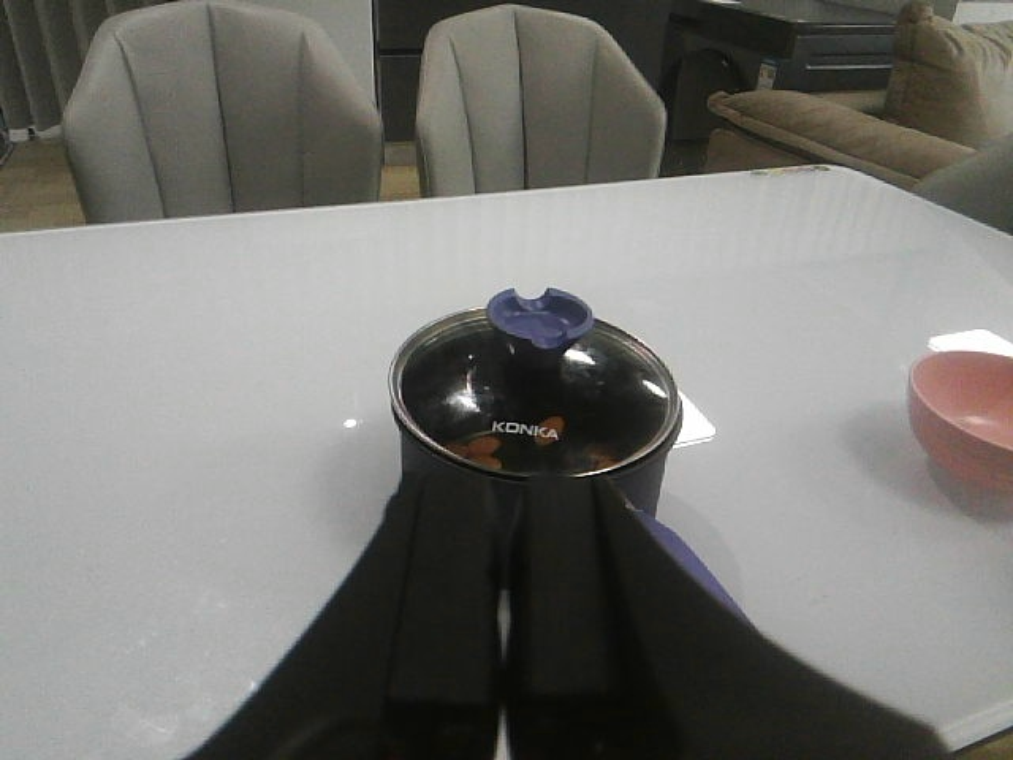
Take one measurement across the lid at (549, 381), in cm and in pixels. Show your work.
True size ≈ 16.8 cm
Endpoints: (391, 389), (670, 376)
Size in pixels = √((670 - 391)² + (389 - 376)²) = 279 px
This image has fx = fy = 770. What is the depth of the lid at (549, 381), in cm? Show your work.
Distance = focal length × true size / size in pixels = 770 × 16.8 / 279 = 46.4 cm
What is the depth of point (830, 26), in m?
2.023
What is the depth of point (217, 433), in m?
0.557
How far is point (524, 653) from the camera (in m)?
0.083
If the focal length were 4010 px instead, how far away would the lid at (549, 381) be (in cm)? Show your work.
Distance = focal length × true size / size in pixels = 4010 × 16.8 / 279 = 241.5 cm
